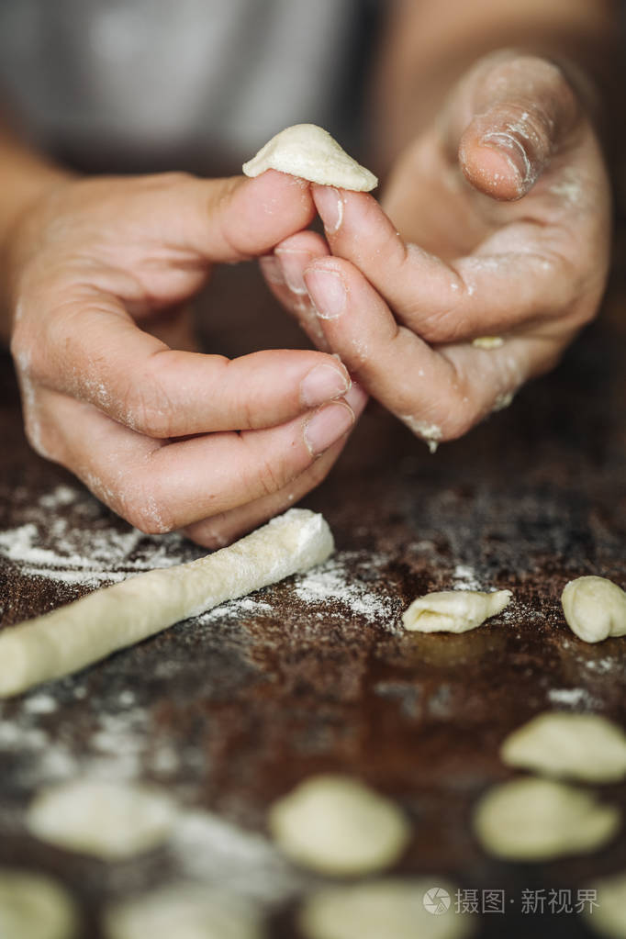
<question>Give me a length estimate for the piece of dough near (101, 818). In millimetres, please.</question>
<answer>26 mm</answer>
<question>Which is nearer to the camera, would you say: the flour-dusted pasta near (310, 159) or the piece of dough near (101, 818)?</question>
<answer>the piece of dough</answer>
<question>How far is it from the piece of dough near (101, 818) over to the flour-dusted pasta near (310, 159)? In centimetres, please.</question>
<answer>13.8 cm</answer>
